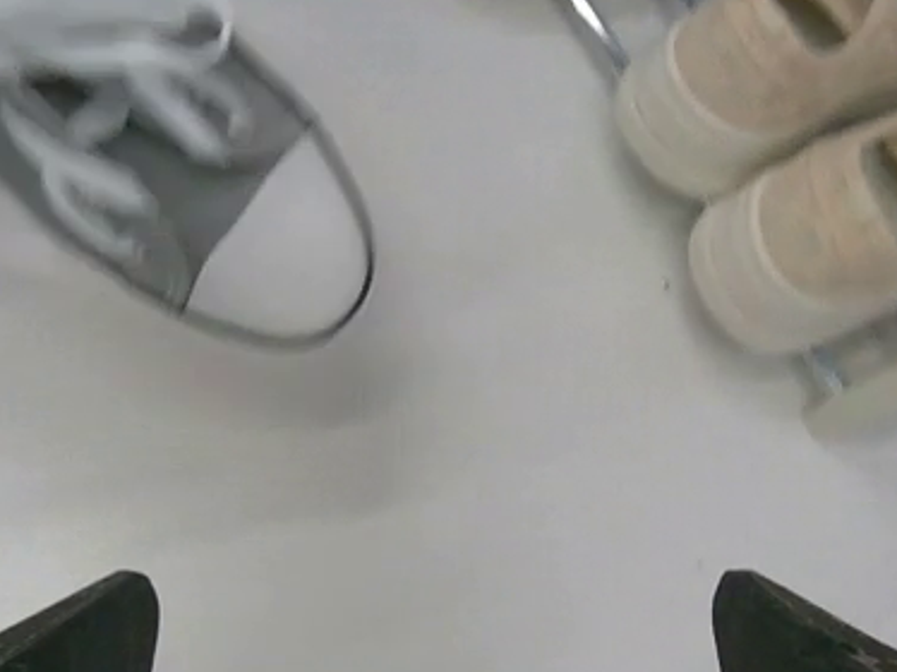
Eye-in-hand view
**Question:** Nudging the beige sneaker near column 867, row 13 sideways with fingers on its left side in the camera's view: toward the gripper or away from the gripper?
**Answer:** away from the gripper

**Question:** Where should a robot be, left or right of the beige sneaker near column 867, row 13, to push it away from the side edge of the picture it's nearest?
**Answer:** right

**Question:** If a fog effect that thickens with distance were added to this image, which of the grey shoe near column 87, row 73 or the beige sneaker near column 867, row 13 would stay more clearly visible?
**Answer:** the grey shoe

